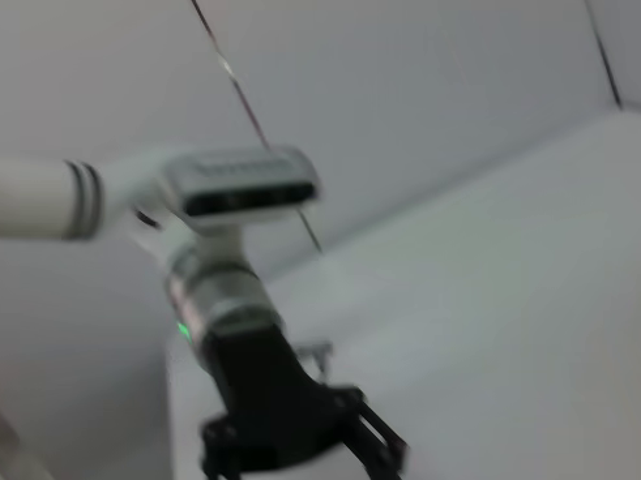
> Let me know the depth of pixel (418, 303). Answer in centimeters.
~72.0 cm.
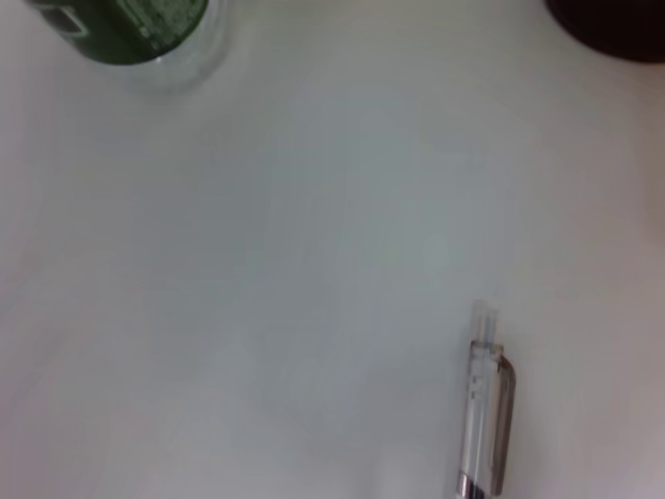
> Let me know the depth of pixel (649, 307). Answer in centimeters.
~21.3 cm.
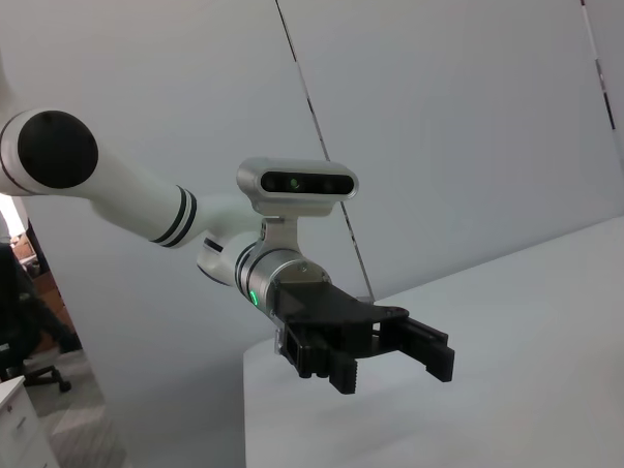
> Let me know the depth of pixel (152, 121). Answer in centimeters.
~84.9 cm.
